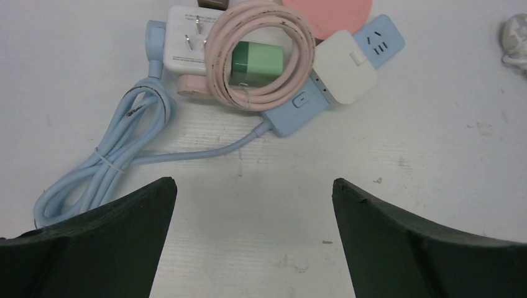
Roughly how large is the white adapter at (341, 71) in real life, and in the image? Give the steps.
True size ≈ 6.4 cm
Edge pixels: (322, 43), (360, 97)
Size in pixels = √((360 - 322)² + (97 - 43)²) = 66 px
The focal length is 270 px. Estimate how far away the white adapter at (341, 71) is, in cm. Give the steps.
Distance from the camera = focal length × true size / size in pixels = 270 × 6.4 / 66 = 26.2 cm
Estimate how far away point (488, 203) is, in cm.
33.3
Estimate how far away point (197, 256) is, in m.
0.28
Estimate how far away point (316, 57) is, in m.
0.25
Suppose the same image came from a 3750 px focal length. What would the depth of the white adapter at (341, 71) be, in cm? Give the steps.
Distance from the camera = focal length × true size / size in pixels = 3750 × 6.4 / 66 = 363.6 cm
